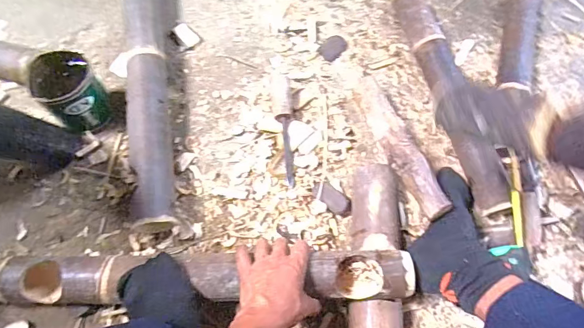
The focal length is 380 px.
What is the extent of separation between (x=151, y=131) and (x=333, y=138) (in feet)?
1.040

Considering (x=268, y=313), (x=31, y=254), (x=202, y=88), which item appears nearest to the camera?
(x=268, y=313)

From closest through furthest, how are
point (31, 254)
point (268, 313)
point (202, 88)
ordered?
point (268, 313) < point (31, 254) < point (202, 88)

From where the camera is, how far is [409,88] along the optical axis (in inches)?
30.05

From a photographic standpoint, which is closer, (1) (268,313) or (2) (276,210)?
(1) (268,313)

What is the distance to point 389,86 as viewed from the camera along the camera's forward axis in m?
0.755

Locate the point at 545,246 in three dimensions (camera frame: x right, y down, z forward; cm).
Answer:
(43.1, 14.0, 65.1)

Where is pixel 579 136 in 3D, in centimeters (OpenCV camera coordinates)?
(22.7, -2.2, 30.3)

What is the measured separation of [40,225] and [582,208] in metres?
0.930

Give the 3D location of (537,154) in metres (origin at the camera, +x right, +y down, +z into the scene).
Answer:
(0.218, -0.009, 0.342)

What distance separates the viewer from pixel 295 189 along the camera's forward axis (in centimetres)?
66.9

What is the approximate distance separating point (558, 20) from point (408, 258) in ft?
2.162

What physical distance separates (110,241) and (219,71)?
0.370 m

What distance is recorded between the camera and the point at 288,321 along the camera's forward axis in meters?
0.452

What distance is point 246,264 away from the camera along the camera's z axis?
53.4cm

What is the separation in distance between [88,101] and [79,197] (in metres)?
0.166

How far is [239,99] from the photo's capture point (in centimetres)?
73.4

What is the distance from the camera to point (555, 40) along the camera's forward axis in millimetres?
804

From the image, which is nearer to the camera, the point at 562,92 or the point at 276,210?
the point at 276,210

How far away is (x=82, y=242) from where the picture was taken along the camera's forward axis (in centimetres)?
63.7

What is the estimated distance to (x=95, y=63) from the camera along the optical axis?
2.432 feet

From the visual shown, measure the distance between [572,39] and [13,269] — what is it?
110.2 cm

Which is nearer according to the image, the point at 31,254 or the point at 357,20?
the point at 31,254
